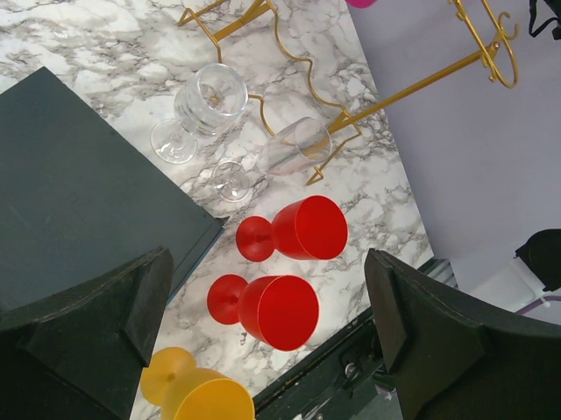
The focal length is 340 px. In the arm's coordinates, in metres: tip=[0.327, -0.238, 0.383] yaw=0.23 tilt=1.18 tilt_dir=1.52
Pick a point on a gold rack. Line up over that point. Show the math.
Gold rack: at (486, 54)
Where the gripper would land: (122, 279)
Error right in the image ≈ 0.290 m
Error up in the image ≈ 0.239 m
Image right, in the arm's axes = (cos(yaw), sin(yaw)) = (cos(0.23), sin(0.23)) = (0.974, 0.228)
Image up, in the arm's axes = (-sin(yaw), cos(yaw)) = (-0.228, 0.974)
Move = error right * image right + error up * image up = 0.290 * (0.974, 0.228) + 0.239 * (-0.228, 0.974) = (0.228, 0.299) m
Goal = tip + move = (0.327, -0.238) + (0.228, 0.299) = (0.555, 0.061) m
Length of the move = sqrt(0.228^2 + 0.299^2) = 0.376 m
Lined up already (within 0.02 m)? 0.376 >= 0.02, so no
